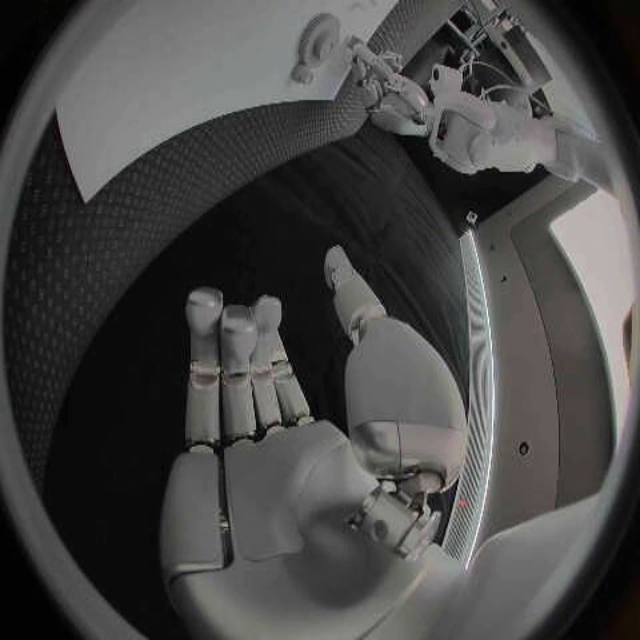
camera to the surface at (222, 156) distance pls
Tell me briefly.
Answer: Looking through the camera, the surface at (222, 156) is about 0.170 m away.
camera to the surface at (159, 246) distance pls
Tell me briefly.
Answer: Looking through the camera, the surface at (159, 246) is about 0.165 m away.
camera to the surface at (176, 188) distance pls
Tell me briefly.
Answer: Looking through the camera, the surface at (176, 188) is about 0.140 m away.
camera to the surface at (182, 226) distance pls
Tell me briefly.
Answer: Looking through the camera, the surface at (182, 226) is about 0.187 m away.
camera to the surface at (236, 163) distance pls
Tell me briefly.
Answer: Looking through the camera, the surface at (236, 163) is about 0.205 m away.
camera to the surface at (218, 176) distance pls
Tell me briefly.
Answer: Looking through the camera, the surface at (218, 176) is about 0.190 m away.
